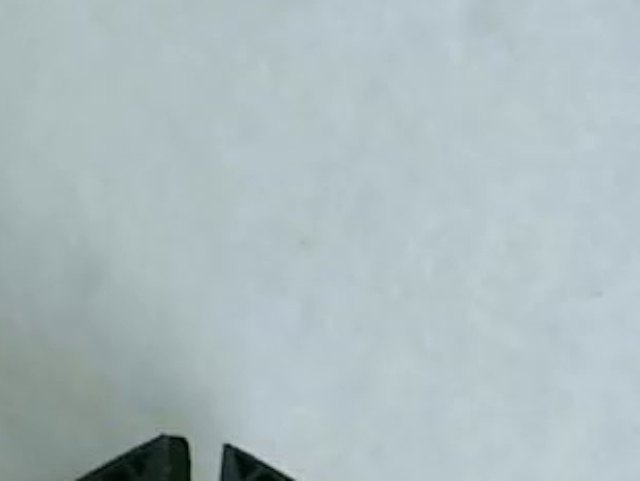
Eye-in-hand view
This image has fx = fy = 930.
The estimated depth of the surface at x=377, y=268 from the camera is 14.0 cm.
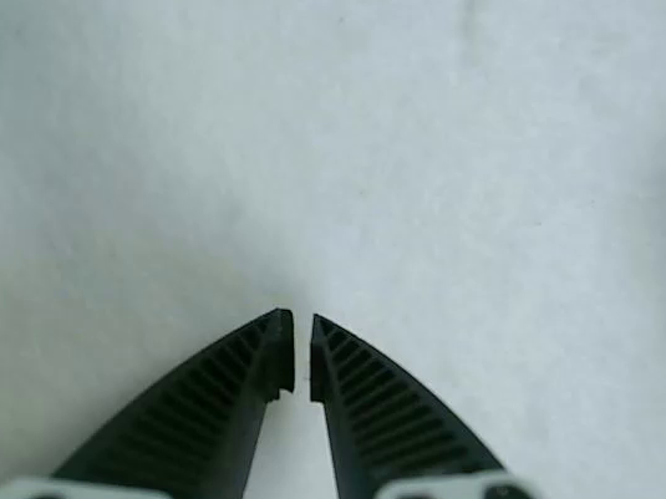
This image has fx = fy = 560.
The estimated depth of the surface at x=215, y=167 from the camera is 13.7 cm.
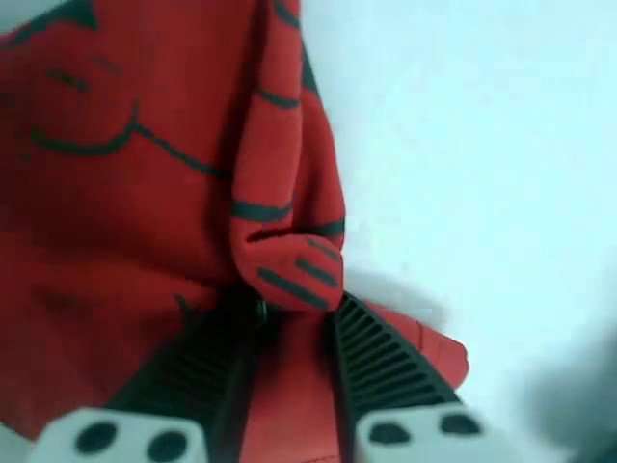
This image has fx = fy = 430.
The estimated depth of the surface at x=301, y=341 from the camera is 12.2 cm.
